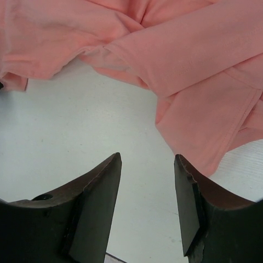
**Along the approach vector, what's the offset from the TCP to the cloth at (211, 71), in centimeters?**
I'd say 13.2 centimeters.

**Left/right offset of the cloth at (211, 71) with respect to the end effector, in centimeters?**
Probably 6.9 centimeters right.

